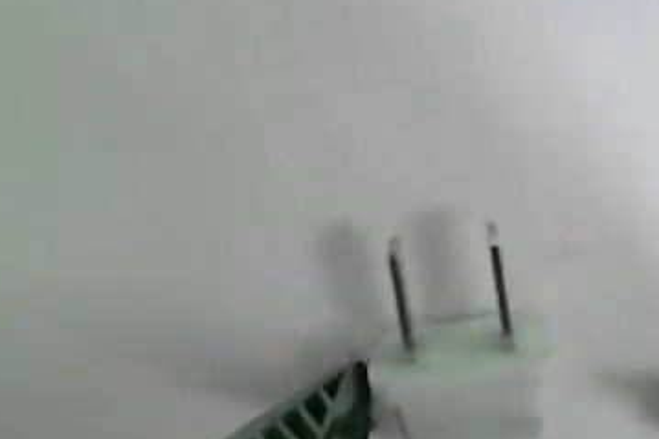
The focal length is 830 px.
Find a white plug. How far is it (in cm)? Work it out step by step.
Pixel: (457, 379)
Edge pixels: (376, 388), (538, 408)
Span in pixels = √((538 - 376)² + (408 - 388)²) = 163 px
Real span ≈ 2.6 cm
Distance = focal length · real span / span in pixels = 830 · 2.6 / 163 = 13.2 cm
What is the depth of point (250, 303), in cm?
13.5
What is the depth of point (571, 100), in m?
0.122
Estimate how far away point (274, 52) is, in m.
0.120
